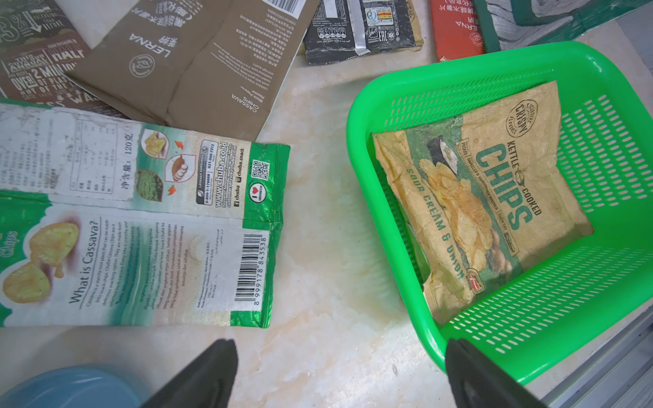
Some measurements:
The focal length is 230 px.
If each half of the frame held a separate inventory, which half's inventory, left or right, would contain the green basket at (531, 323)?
Right.
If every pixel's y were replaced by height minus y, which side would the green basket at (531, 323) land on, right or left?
Right.
